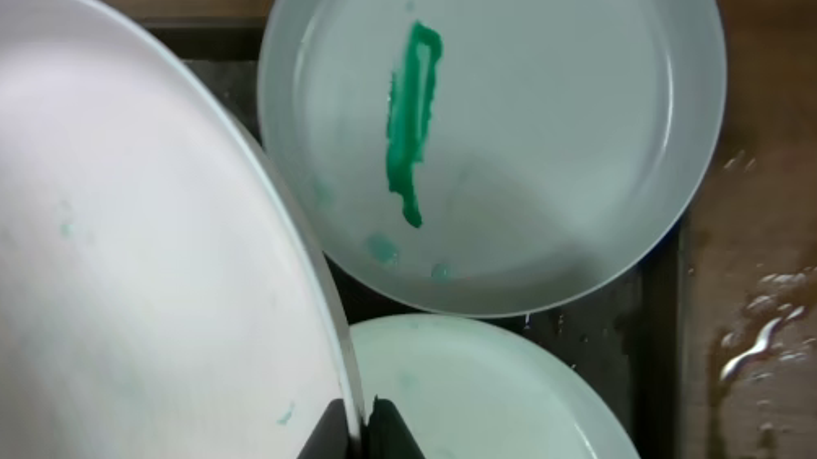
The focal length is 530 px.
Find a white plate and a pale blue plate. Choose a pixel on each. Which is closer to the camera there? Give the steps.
White plate: pixel (91, 266), depth ≈ 12.5 cm
Pale blue plate: pixel (497, 119), depth ≈ 23.5 cm
Compare the depths: 12.5 < 23.5
Closer: white plate
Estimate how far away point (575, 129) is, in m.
0.23
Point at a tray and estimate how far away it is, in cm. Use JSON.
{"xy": [656, 354], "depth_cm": 23.4}
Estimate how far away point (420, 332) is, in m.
0.23
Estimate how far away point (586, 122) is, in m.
0.23
